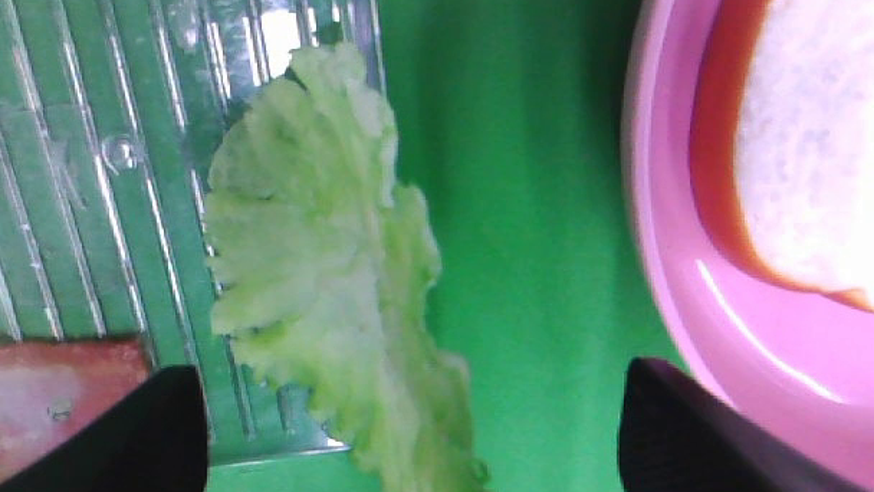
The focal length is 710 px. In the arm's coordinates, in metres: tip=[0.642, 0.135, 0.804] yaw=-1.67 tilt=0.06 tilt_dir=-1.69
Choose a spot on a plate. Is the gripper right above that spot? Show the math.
Plate: pixel (785, 354)
Spot straight below the gripper: (391, 251)
Error right in the image: about 0.103 m
Error up in the image: about -0.023 m
Image right, in the arm's axes = (cos(yaw), sin(yaw)) = (cos(-1.67), sin(-1.67)) = (-0.099, -0.995)
Image up, in the arm's axes = (-sin(yaw), cos(yaw)) = (0.995, -0.099)
Move = error right * image right + error up * image up = 0.103 * (-0.099, -0.995) + (-0.023) * (0.995, -0.099) = (-0.033, -0.100) m
New position = tip + move = (0.642, 0.135) + (-0.033, -0.100) = (0.609, 0.035) m
Distance to move = sqrt((-0.033)^2 + (-0.100)^2) = 0.105 m
Lined up (within 0.02 m)? 0.105 >= 0.02, so no
